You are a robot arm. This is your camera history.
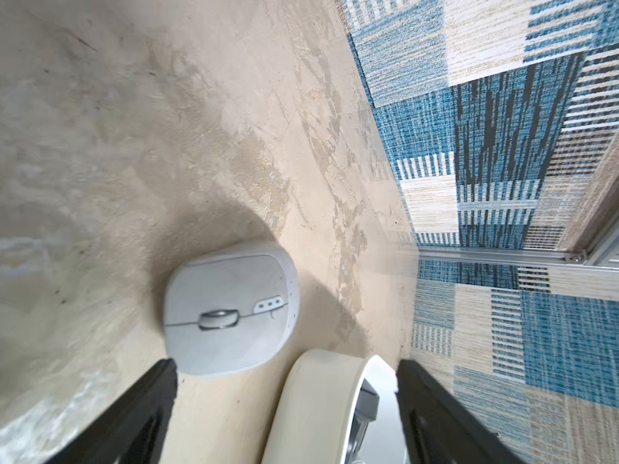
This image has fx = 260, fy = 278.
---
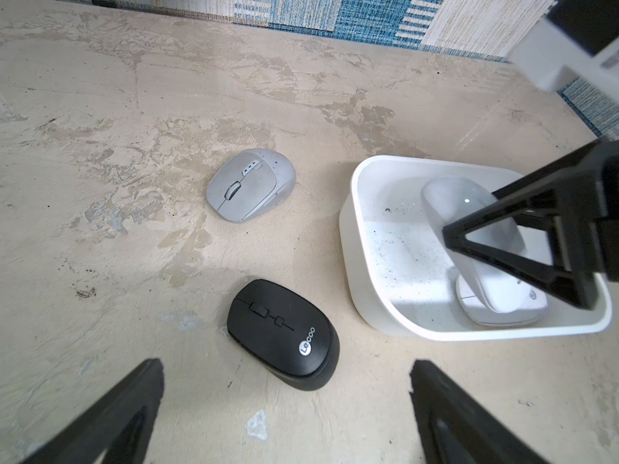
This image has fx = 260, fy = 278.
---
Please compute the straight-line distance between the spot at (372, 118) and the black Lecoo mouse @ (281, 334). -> Roughly 324 millimetres.
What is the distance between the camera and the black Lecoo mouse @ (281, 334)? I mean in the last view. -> Roughly 198 millimetres.
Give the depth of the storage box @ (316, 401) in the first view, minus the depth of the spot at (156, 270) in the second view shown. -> -29 millimetres.
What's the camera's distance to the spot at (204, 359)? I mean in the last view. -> Roughly 199 millimetres.
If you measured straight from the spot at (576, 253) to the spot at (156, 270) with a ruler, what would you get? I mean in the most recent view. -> Roughly 274 millimetres.
